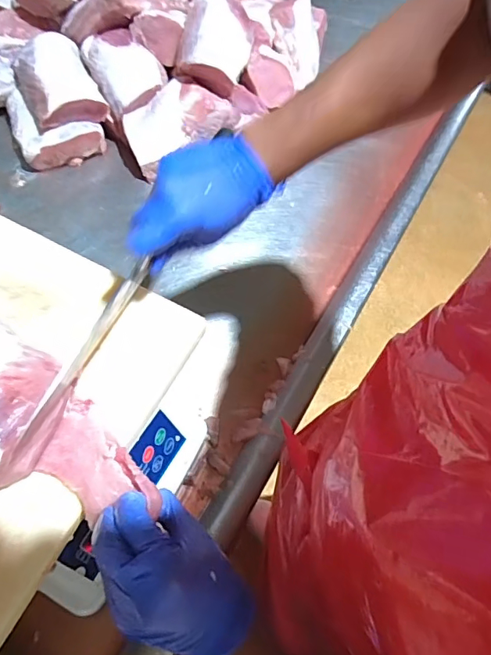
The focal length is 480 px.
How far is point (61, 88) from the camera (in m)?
0.762
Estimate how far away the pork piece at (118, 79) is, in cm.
81.8
